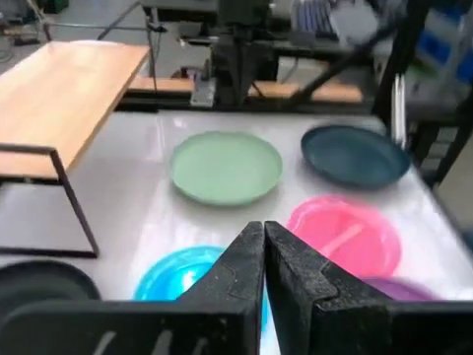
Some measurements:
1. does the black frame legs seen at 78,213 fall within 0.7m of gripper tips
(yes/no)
yes
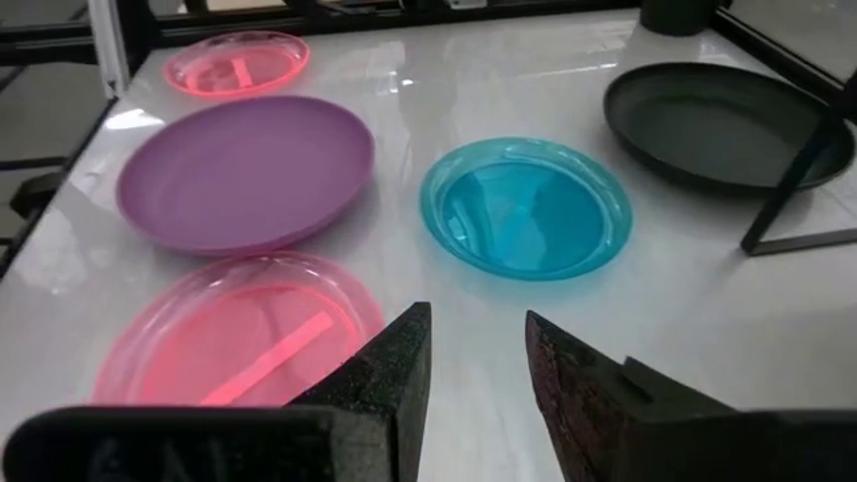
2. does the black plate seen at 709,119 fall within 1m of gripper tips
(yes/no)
yes
